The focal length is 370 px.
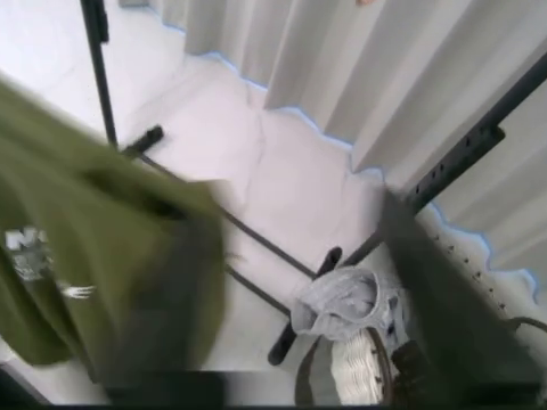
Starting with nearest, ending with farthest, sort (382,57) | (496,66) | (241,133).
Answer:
(496,66) < (382,57) < (241,133)

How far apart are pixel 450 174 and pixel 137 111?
3.579ft

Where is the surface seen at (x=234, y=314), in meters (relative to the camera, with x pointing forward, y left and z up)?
(1.003, 0.109, -0.299)

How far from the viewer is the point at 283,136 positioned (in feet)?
4.602

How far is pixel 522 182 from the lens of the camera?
112.1 centimetres

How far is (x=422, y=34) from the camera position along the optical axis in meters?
1.036

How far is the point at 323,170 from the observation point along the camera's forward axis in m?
1.367

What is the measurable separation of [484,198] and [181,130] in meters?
1.052

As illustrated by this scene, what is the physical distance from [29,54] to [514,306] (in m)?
1.927

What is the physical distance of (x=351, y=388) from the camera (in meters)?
0.616

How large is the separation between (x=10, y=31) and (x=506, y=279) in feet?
6.639

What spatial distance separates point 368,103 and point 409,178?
11.66 inches

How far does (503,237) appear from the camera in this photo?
127.8 cm

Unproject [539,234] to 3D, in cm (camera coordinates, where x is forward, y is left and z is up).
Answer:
(116.0, -83.3, -9.1)

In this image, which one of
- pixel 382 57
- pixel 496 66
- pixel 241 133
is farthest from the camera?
pixel 241 133

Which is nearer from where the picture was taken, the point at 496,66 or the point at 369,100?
the point at 496,66

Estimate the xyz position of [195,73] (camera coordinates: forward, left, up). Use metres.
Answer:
(1.459, 0.315, 0.527)

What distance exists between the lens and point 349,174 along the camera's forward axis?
1387 millimetres

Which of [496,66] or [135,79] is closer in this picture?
[496,66]

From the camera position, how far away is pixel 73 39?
1382 mm

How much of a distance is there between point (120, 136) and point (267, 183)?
0.517 metres

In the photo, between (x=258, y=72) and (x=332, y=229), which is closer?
(x=332, y=229)

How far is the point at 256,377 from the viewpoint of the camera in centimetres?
94.0
